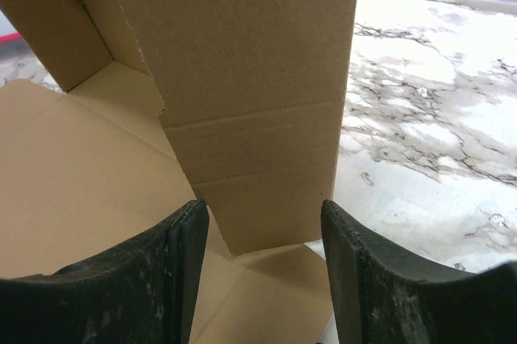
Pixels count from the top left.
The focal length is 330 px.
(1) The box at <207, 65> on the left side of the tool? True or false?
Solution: true
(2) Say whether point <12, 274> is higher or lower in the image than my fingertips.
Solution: lower
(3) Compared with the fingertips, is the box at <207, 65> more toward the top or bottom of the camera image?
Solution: top
